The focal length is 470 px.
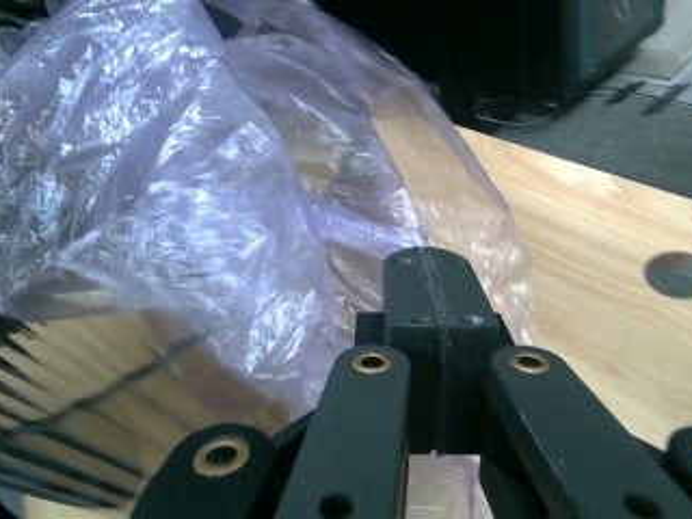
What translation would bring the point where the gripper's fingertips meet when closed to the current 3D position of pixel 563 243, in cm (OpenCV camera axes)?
(18.1, -2.1, 30.2)

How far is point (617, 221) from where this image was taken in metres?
0.409

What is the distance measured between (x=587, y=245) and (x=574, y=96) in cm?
138.6

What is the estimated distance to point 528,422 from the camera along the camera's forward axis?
59 millimetres

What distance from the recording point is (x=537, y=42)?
1.396m

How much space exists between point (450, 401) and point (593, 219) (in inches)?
16.09

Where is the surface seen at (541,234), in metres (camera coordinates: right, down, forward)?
(0.185, -0.024, 0.429)

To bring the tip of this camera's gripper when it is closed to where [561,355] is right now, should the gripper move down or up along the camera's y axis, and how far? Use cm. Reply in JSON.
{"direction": "down", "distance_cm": 6.6}

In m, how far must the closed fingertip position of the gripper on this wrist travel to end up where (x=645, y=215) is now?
0.389

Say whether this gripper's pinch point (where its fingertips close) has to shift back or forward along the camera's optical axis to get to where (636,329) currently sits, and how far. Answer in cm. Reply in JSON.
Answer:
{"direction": "forward", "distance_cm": 22.3}

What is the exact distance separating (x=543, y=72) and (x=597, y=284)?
1.329 metres

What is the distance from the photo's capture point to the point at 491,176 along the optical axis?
1.684ft

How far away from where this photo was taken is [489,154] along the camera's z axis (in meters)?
0.540

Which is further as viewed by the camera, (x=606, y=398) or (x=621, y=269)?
(x=621, y=269)

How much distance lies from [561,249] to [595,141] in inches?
49.32

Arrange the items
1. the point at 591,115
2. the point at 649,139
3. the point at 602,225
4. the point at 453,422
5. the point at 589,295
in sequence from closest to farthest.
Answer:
the point at 453,422 < the point at 589,295 < the point at 602,225 < the point at 649,139 < the point at 591,115

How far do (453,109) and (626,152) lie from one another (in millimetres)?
636

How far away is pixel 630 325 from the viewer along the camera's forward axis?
33.9 cm

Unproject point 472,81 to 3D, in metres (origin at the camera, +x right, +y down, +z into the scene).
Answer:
(0.452, -0.635, 1.635)

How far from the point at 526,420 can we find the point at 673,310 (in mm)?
355

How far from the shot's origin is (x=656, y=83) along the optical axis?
5.060 feet

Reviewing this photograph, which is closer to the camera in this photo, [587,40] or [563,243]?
[563,243]

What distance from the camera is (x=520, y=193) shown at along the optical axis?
478 millimetres

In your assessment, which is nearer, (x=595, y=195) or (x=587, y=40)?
(x=595, y=195)

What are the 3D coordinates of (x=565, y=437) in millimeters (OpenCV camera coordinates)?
(27, 22, 55)

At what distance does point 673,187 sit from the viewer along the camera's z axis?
1221 millimetres

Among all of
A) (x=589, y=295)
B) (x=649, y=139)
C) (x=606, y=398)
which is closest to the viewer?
(x=606, y=398)
